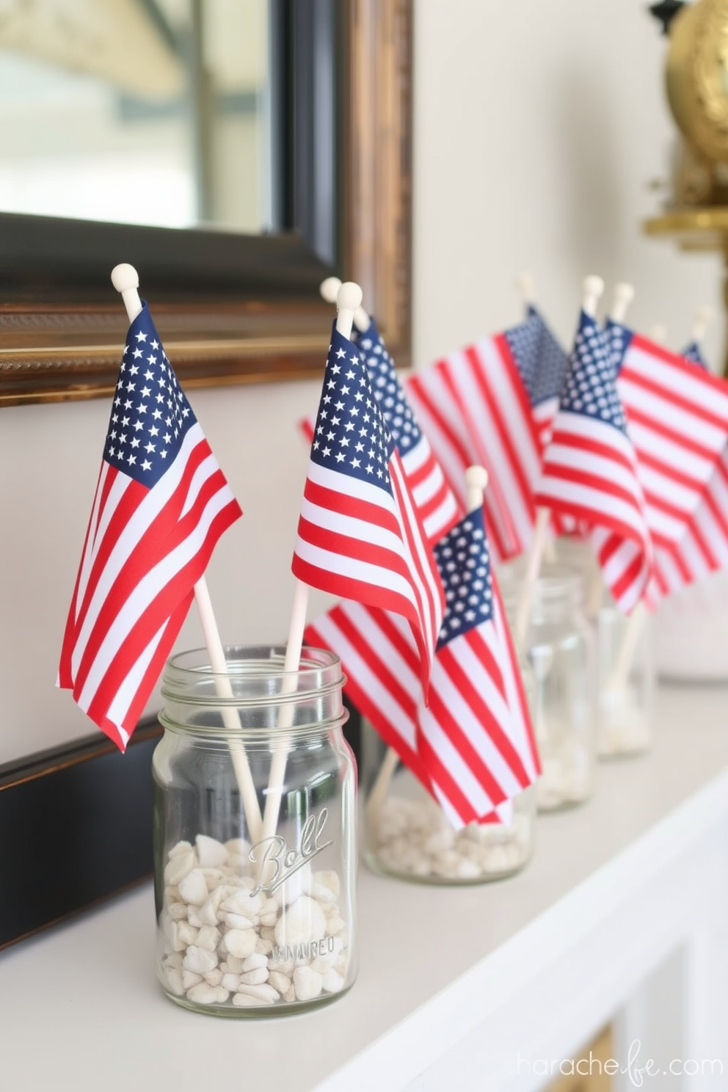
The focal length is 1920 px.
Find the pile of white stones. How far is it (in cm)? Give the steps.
Pixel: (248, 930)
Edges: (165, 902), (346, 963)
Apparent size = √((346 - 165)² + (963 - 902)²) = 191 px
Actual size ≈ 7.5 cm
Distance from the camera = focal length × actual size / apparent size = 1920 × 7.5 / 191 = 75.4 cm
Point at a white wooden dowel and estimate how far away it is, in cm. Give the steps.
Pixel: (208, 616)
Edges: (125, 262), (255, 839)
Apparent size = √((255 - 125)² + (839 - 262)²) = 591 px
Actual size ≈ 23.5 cm
Distance from the camera = focal length × actual size / apparent size = 1920 × 23.5 / 591 = 76.3 cm
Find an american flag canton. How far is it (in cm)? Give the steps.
Pixel: (145, 407)
Edges: (145, 304), (145, 483)
Apparent size = 483 - 304 = 179 px
Actual size ≈ 6.9 cm
Distance from the camera = focal length × actual size / apparent size = 1920 × 6.9 / 179 = 74.0 cm
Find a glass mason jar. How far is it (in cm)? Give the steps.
Pixel: (244, 858)
Edges: (251, 649), (255, 1016)
Apparent size = √((255 - 251)² + (1016 - 649)²) = 367 px
Actual size ≈ 14.7 cm
Distance from the camera = focal length × actual size / apparent size = 1920 × 14.7 / 367 = 76.9 cm
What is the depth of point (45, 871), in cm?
83.5
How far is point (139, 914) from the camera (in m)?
0.872
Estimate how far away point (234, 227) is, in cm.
98.9
